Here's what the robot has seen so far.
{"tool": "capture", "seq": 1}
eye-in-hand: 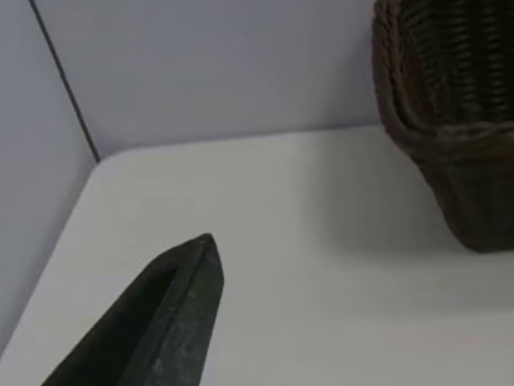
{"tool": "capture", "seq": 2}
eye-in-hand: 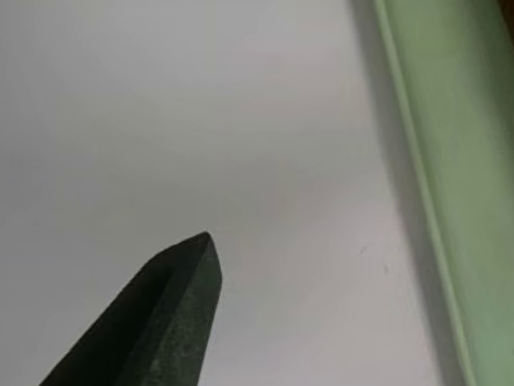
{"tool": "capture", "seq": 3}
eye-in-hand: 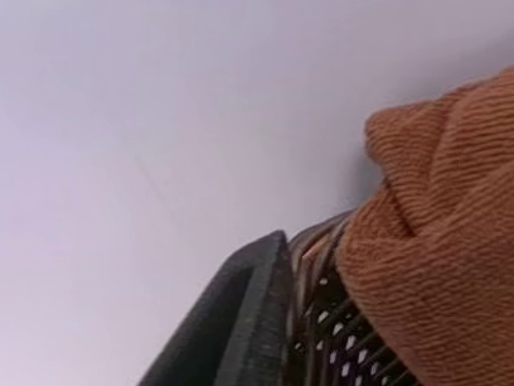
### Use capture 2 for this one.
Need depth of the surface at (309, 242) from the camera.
253 mm

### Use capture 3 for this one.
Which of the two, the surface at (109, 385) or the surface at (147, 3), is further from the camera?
The surface at (109, 385)

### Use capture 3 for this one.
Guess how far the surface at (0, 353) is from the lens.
305 mm

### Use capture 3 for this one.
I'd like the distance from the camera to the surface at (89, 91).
215 mm

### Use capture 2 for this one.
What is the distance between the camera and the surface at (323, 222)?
253 mm

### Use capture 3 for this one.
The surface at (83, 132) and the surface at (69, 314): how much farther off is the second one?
58 mm

